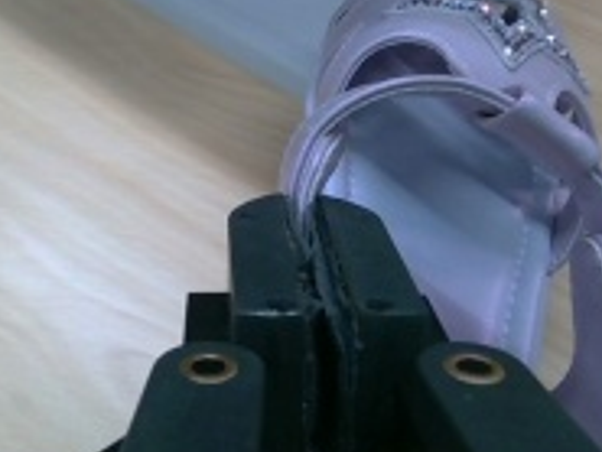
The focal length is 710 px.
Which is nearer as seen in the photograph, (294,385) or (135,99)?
(294,385)

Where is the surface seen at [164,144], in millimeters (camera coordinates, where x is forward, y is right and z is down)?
(221, -44, -26)

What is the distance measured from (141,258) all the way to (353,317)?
12.9 centimetres

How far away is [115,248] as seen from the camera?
0.653 ft

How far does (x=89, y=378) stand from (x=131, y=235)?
0.044 metres

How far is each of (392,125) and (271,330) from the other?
78mm

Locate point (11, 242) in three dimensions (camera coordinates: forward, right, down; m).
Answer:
(0.198, -0.084, 0.005)

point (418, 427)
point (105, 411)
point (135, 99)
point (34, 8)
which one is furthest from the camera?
point (34, 8)

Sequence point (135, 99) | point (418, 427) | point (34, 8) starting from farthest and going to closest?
point (34, 8) → point (135, 99) → point (418, 427)

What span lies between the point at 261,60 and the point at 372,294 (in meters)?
0.167

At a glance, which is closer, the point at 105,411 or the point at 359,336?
the point at 359,336

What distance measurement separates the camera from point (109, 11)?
25.5 cm

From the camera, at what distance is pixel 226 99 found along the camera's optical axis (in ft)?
0.764

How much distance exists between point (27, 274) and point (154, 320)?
1.55 inches

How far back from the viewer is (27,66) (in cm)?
23.7

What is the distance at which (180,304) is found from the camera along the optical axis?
0.191 meters

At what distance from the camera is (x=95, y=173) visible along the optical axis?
21.3 centimetres

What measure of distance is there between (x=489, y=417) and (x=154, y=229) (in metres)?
0.151

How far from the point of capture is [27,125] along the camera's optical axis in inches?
8.76

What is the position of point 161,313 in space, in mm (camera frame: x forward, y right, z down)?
(189, -38, 24)

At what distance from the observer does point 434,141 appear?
147mm

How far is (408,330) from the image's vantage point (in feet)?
0.257

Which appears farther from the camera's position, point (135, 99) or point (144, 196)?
point (135, 99)
